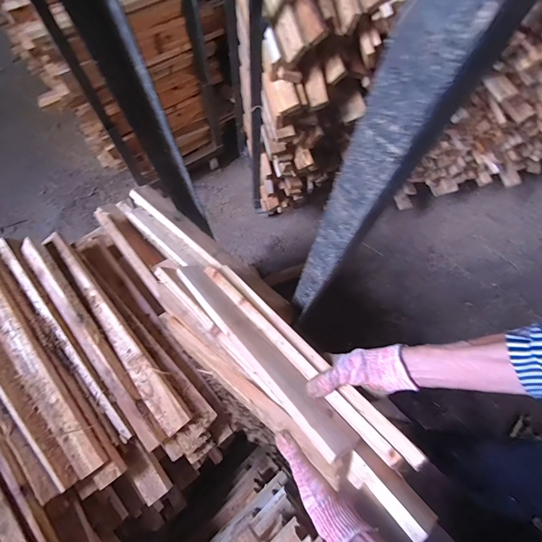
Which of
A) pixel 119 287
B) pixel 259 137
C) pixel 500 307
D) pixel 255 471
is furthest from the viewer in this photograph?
pixel 500 307

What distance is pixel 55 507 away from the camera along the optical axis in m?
0.549

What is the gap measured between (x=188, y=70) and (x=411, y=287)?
4.563ft

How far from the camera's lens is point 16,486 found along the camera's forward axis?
0.535m

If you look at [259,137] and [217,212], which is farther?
[217,212]

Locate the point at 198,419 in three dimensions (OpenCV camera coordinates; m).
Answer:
(-0.138, 0.285, 0.609)

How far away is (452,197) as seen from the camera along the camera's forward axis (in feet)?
5.666

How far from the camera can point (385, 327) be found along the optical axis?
59.59 inches

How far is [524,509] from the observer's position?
1.531ft

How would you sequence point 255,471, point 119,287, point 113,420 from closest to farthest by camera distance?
point 113,420, point 119,287, point 255,471

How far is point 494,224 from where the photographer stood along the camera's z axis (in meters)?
1.654

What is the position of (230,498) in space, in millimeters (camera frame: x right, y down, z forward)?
(-104, 584, 816)

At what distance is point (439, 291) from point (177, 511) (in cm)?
138.1

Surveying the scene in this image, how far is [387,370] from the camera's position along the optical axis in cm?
44.2

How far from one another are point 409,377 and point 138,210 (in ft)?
2.241

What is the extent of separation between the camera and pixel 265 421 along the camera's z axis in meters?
0.500

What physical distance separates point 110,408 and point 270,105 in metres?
0.823

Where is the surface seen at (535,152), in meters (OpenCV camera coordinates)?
(1.279, -0.573, 1.537)

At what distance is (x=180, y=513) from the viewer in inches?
34.38

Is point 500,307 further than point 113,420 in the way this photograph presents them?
Yes

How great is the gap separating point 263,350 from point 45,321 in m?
0.448

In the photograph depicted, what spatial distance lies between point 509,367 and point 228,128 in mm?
1580

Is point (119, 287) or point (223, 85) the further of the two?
point (223, 85)
